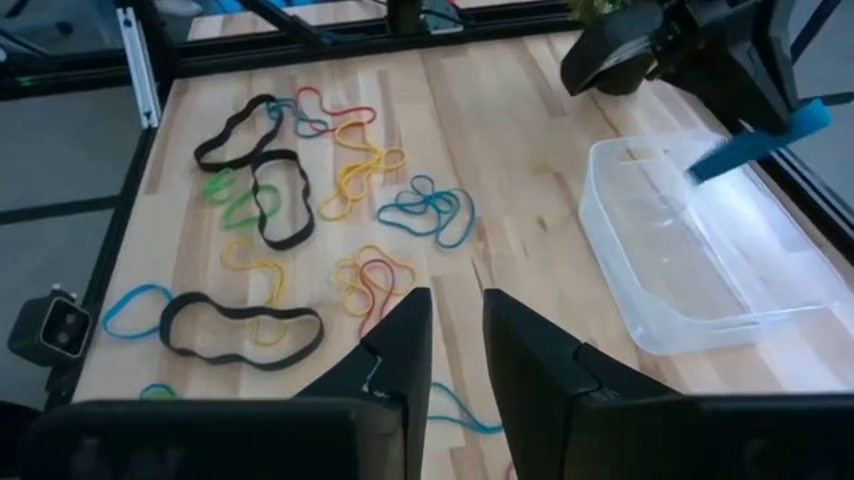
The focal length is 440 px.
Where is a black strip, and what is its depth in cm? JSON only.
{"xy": [194, 298], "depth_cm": 41.2}
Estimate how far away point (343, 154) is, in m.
0.533
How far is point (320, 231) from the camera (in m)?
0.462
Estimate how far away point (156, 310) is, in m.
0.409
